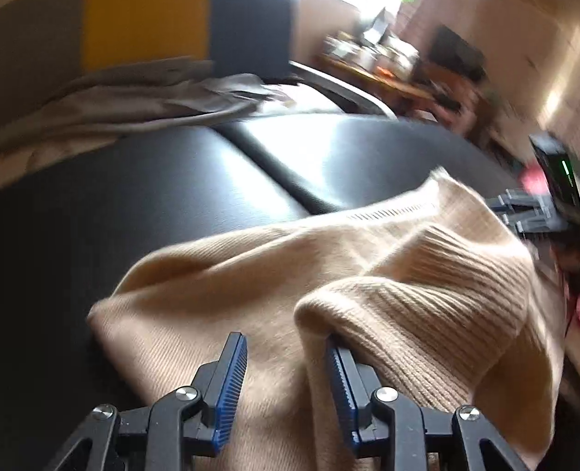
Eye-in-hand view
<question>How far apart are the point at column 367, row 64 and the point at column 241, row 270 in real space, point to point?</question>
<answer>156.3 centimetres or so.</answer>
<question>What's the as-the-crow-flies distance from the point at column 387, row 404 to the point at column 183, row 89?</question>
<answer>It comes to 84.4 centimetres.</answer>
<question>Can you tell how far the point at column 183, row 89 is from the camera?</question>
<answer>The camera is 69.3 centimetres from the point at column 183, row 89.</answer>
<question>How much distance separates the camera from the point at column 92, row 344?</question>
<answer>Estimated at 15.2 centimetres.</answer>
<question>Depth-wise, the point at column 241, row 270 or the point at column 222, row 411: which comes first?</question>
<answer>I'd say the point at column 222, row 411.</answer>
